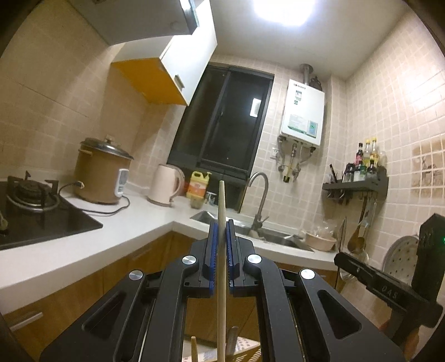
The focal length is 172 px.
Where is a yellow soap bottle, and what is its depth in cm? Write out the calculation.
Location: (196, 185)
Opposite edges: (195, 196), (201, 173)
Size in the image = √((201 - 195)² + (196 - 173)²) = 24 px
True size ≈ 19.2 cm
Depth = focal length · true size / size in the image = 172 · 19.2 / 24 = 137.6 cm
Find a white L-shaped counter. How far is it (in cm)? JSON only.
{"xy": [139, 231], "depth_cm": 48.0}
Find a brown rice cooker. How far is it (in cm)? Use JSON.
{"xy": [103, 172], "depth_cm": 54.0}
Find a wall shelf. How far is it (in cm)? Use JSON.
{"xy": [359, 183], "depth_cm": 65.8}
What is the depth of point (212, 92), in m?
1.46
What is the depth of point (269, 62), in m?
1.36
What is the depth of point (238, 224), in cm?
115.4
